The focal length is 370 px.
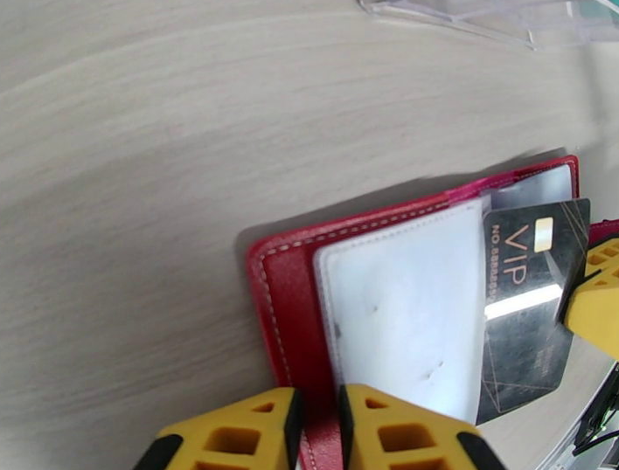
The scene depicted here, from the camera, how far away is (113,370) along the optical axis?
0.234 ft

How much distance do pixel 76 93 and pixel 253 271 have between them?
5.7 cm

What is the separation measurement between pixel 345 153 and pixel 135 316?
63 mm

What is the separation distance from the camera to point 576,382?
204 mm

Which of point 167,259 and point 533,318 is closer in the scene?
point 167,259

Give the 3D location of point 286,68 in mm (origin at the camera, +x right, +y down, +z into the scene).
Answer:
(-5, -39, 80)

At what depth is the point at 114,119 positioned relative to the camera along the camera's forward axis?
0.066 metres

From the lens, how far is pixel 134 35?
64 millimetres

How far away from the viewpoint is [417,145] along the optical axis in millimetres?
100

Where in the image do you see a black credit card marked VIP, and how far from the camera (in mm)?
[526, 308], 110 mm

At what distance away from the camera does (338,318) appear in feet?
0.286

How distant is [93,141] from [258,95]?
3.8cm

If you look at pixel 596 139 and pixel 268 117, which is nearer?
pixel 268 117

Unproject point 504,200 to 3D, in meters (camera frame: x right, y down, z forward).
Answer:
(0.065, -0.011, 0.109)

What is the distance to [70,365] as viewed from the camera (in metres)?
0.066

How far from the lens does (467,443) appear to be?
0.057 metres

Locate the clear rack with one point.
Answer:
(487, 2)

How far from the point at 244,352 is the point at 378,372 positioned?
0.120ft

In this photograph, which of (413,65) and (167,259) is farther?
(413,65)
